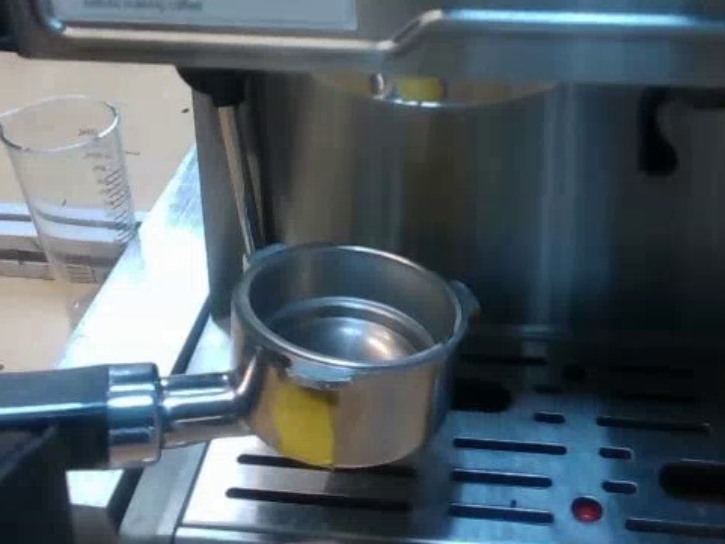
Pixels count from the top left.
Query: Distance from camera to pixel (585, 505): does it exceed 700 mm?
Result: No
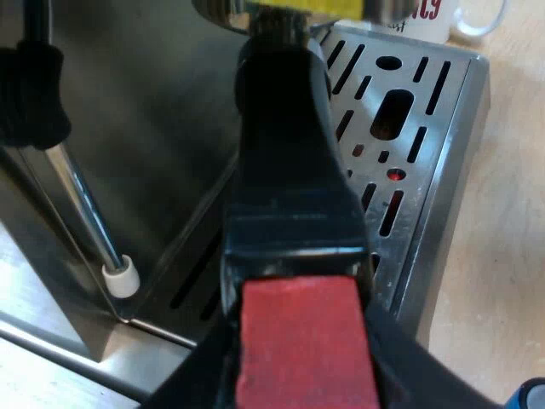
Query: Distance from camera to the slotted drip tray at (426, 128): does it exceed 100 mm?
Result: Yes
